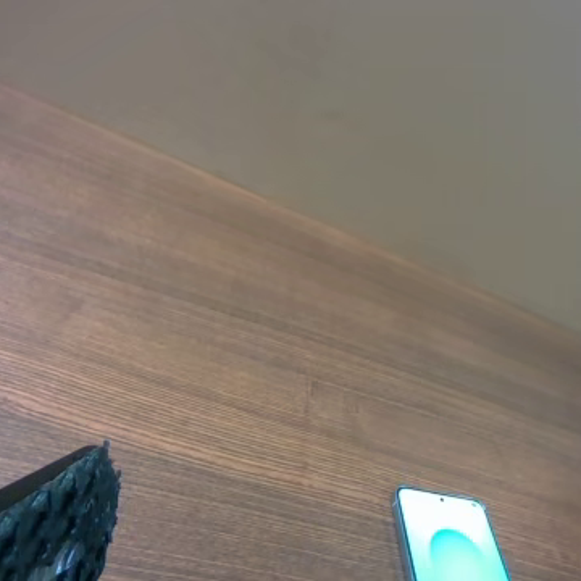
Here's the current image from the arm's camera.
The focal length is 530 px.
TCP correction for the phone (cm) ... 5 right, then 20 down
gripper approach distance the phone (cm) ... 15
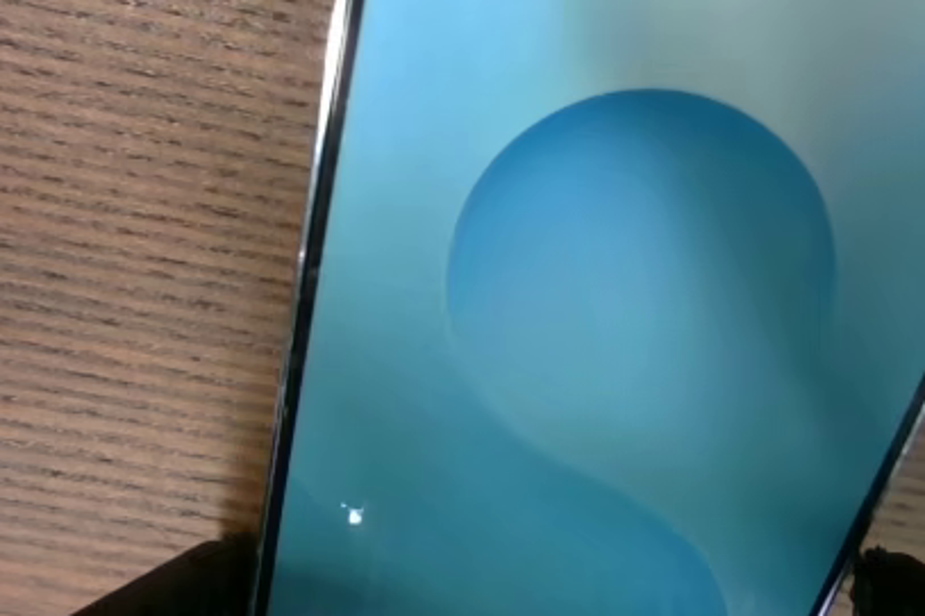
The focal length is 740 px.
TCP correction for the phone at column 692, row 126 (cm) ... 1 right, then 6 up
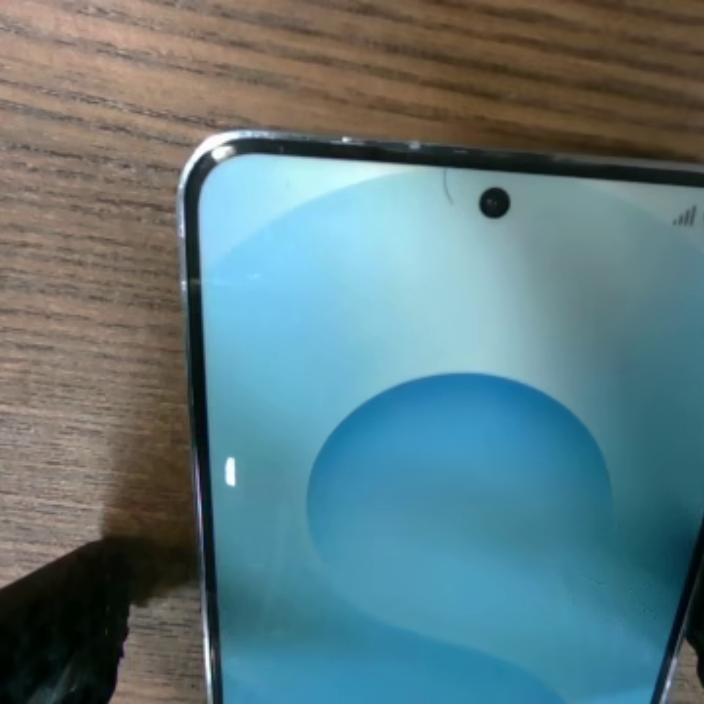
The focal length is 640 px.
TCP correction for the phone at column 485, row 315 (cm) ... 1 right, then 4 up
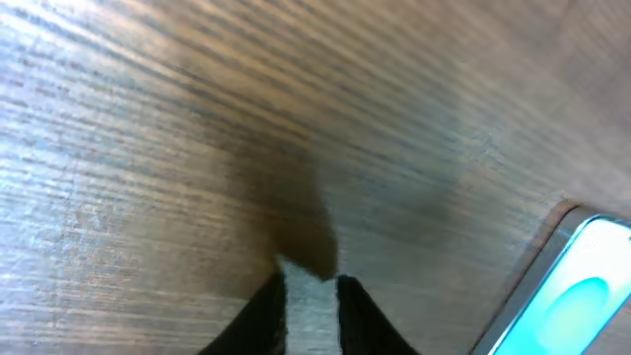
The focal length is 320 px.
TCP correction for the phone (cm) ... 11 right, then 4 down
